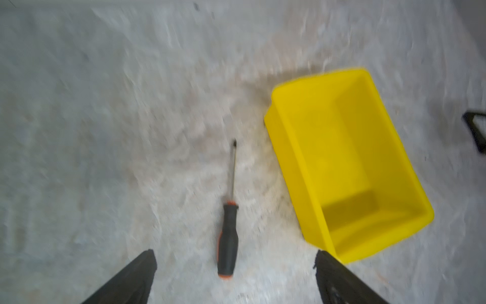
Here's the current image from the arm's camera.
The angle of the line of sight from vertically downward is 17°.
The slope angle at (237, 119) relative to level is 0°.
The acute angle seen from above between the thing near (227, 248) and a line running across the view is 83°.
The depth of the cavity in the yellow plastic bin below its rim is 7 cm.
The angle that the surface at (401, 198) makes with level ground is 83°.
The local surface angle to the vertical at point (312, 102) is 23°.
